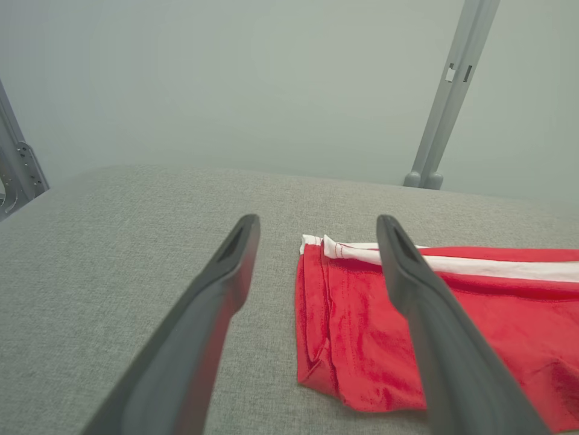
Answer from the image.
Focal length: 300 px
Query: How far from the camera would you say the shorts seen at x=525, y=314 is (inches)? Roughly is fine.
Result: 8 inches
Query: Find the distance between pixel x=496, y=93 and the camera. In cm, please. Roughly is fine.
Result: 55 centimetres
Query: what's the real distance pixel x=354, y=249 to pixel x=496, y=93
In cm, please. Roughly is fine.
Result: 54 centimetres
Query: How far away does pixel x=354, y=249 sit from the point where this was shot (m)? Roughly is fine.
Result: 0.25 metres
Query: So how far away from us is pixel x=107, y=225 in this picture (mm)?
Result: 296 millimetres
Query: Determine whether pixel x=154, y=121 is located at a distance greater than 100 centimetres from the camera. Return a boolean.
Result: false
